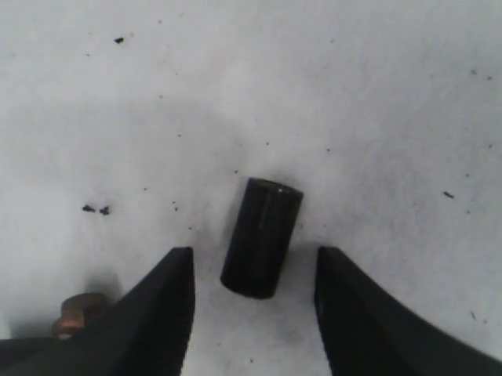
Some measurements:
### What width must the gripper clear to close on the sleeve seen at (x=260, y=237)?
about 1.7 centimetres

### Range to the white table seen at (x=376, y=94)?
about 11.9 centimetres

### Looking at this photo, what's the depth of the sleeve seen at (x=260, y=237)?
about 11.2 centimetres

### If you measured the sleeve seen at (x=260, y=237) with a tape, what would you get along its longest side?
about 3.4 centimetres

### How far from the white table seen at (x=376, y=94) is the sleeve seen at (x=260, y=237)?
about 5.6 centimetres

